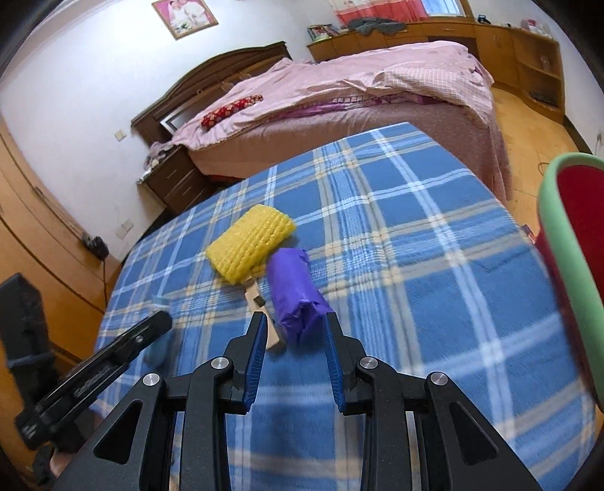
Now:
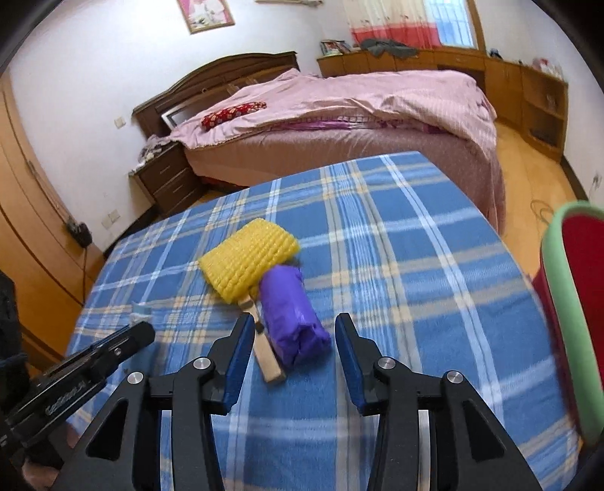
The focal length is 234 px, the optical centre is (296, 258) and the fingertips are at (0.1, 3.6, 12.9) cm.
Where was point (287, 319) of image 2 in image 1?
[289, 299]
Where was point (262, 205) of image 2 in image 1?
[261, 192]
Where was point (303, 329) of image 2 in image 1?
[305, 306]
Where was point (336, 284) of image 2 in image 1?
[329, 254]
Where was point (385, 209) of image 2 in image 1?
[374, 180]
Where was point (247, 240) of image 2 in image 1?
[246, 225]
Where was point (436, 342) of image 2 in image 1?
[429, 300]
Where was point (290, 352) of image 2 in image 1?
[294, 330]
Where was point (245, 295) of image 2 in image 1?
[247, 274]
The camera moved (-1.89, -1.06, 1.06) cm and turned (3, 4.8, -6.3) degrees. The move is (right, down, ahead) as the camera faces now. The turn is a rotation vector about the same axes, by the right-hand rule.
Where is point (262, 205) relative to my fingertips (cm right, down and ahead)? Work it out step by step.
Match in image 1: (261, 192)
Lens distortion: small
With the camera's turn undone = (261, 192) rotated by (-3, -4.8, 6.3) degrees = (248, 200)
Parallax in x = 248 − 262 = -14 px
Pixels from centre = 248 − 296 = -48 px
Depth = (focal length × move right − pixels from centre × move ahead) ÷ parallax = (234 × (-1.89) − (-48) × 1.06) ÷ (-14) = (-442.26 − (-50.88)) ÷ (-14) = -391.38 ÷ (-14) = 28.0 cm
Right of the camera ≈ -4.2 cm
Down from the camera ≈ -6.5 cm
Offset = (right, down, depth) − fingertips = (-4.2, -6.5, 28.0) − (0.1, 3.6, 12.9) = (-4.3, -10.1, 15.1) cm
Between the fingers? no
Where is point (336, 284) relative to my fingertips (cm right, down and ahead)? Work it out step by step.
Match in image 1: (329, 254)
Lens distortion: small
With the camera's turn undone = (329, 254) rotated by (-3, -4.8, 6.3) degrees = (309, 269)
Parallax in x = 309 − 336 = -27 px
Pixels from centre = 309 − 296 = 13 px
Depth = (focal length × move right − pixels from centre × move ahead) ÷ parallax = (234 × (-1.89) − 13 × 1.06) ÷ (-27) = (-442.26 − 13.78) ÷ (-27) = -456.04 ÷ (-27) = 16.9 cm
Right of the camera = (x − centre x) × depth ÷ focal length = (336 − 296) × 16.9 ÷ 234 = 2.9 cm
Down from the camera = (y − centre y) × depth ÷ focal length = (284 − 258) × 16.9 ÷ 234 = 1.9 cm
Offset = (right, down, depth) − fingertips = (2.9, 1.9, 16.9) − (0.1, 3.6, 12.9) = (2.8, -1.7, 4.0) cm
Between the fingers? no
